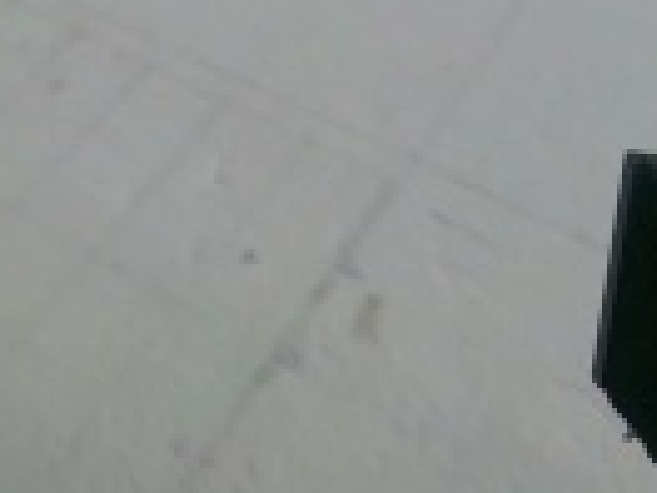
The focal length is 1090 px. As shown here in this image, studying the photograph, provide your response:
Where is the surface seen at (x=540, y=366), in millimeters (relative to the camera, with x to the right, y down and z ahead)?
(36, 21, 203)

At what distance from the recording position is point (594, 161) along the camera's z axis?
0.766 ft

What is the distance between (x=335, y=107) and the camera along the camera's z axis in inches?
9.20

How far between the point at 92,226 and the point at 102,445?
0.151 ft

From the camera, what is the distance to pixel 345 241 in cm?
21.3

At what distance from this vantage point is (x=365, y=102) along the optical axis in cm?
23.5

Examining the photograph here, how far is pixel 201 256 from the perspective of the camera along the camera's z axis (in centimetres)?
20.6

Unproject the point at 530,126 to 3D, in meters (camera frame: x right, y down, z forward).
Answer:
(0.040, -0.025, 0.237)

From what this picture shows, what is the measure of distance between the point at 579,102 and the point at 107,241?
0.106 meters

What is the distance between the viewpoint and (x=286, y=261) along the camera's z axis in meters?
0.208

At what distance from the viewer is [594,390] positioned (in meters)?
0.201

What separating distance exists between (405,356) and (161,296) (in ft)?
0.147

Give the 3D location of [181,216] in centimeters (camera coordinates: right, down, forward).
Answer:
(-2.9, -0.6, 21.1)

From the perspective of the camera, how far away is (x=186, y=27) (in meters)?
0.242

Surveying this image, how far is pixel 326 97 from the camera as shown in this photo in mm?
235

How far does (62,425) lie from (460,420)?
2.67 inches
